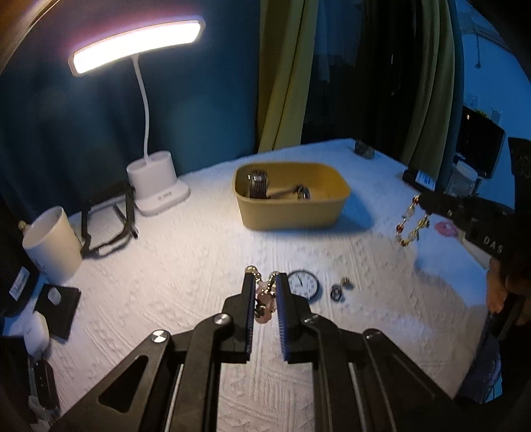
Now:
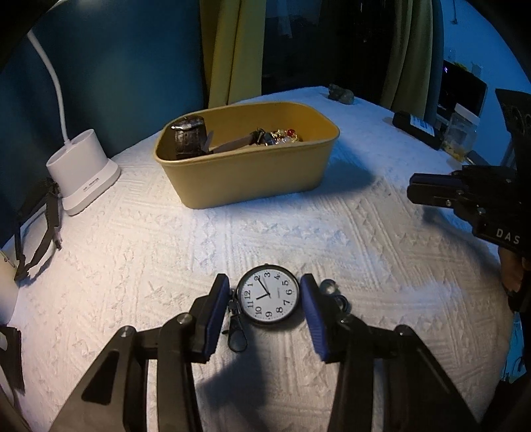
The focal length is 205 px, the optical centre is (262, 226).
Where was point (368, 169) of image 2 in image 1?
[371, 217]
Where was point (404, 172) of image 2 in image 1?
[398, 221]
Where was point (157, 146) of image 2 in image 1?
[234, 185]
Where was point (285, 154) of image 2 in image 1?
[315, 205]
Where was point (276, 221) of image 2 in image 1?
[305, 245]
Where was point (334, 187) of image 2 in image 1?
[343, 228]
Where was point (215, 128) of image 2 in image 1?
[271, 177]
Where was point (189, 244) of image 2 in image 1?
[249, 250]
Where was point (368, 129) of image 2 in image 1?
[380, 184]
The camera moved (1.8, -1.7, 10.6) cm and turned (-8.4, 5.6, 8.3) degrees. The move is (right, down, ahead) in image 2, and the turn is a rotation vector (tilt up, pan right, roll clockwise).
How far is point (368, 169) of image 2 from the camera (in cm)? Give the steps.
In image 1: (371, 217)
Lens distortion: too large to triangulate
Depth ≈ 21.7 cm
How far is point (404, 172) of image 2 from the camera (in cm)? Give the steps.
In image 1: (398, 221)
Lens distortion: too large to triangulate
Depth ≈ 21.7 cm
